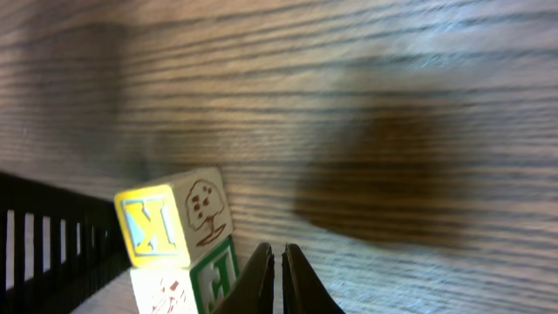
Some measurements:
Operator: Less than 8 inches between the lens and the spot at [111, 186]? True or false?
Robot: true
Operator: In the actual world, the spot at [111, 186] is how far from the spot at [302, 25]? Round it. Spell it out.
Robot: five inches
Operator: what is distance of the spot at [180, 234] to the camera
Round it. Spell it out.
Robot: four inches
